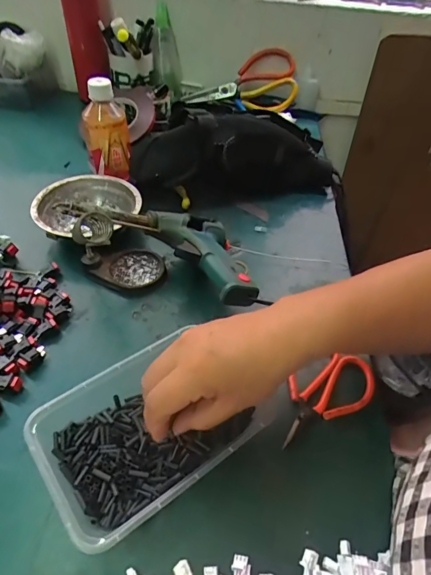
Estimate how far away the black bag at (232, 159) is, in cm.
53.6
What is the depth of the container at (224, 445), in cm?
30.8
